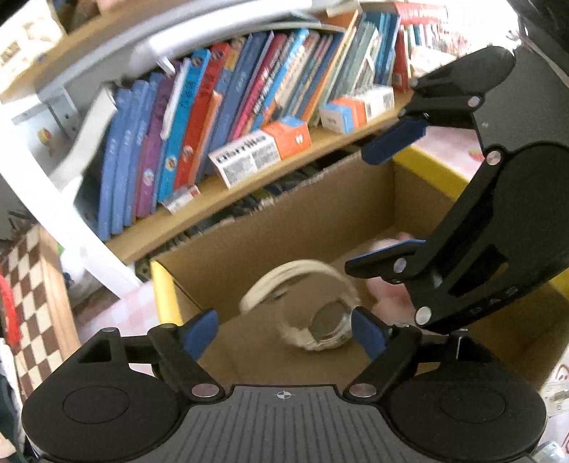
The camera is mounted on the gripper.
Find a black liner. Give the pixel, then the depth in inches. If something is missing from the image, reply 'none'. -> none
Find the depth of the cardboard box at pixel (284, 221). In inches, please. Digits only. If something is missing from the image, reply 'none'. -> 8.7
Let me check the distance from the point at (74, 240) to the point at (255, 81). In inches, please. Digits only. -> 12.9
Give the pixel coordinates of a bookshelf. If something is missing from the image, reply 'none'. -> (219, 193)
